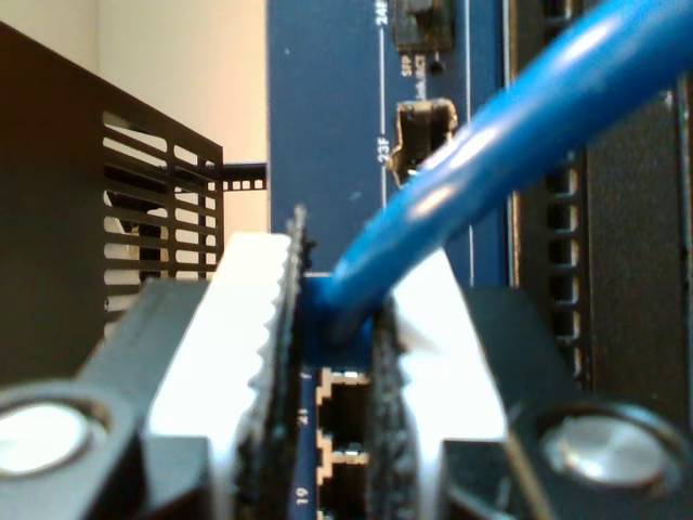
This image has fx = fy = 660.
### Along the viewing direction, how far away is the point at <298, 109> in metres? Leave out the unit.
0.14

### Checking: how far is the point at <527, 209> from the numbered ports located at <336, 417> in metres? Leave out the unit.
0.06

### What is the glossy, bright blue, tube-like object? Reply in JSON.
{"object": "cable"}

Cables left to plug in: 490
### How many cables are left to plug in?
There are 490 cables left to plug in.

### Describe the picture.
A gripper's two jaws are around a thick blue cable at a dark blue panel with numbered ports, with a slotted dark metal panel to the left.

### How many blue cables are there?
There is one blue cable.

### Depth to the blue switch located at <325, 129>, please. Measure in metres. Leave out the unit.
0.14

